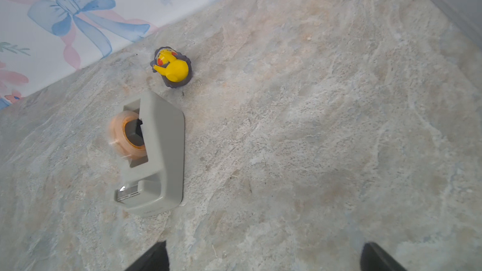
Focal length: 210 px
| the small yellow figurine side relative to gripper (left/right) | Left |
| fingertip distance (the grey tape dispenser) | 159 mm |
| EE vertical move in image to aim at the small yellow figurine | Up |
